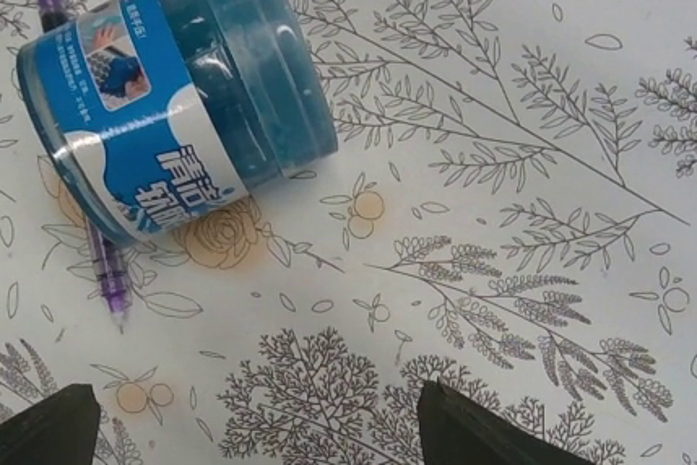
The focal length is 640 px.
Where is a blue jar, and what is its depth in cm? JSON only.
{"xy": [176, 98], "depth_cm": 15.7}
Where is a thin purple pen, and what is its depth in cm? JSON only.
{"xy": [108, 264], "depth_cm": 21.9}
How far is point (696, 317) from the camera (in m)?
0.210
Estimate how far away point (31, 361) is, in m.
0.231
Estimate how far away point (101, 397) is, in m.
0.229
